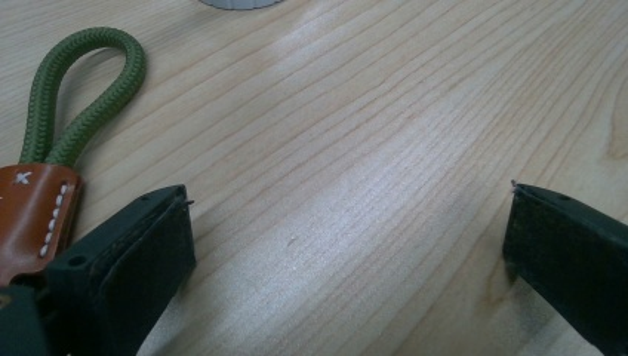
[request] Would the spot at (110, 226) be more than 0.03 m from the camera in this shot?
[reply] yes
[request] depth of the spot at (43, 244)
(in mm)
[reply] around 90 mm
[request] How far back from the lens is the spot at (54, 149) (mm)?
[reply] around 105 mm
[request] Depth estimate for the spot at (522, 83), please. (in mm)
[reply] around 127 mm
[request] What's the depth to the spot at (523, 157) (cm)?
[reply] around 11.2 cm
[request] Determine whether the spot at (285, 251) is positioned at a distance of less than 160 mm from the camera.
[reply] yes
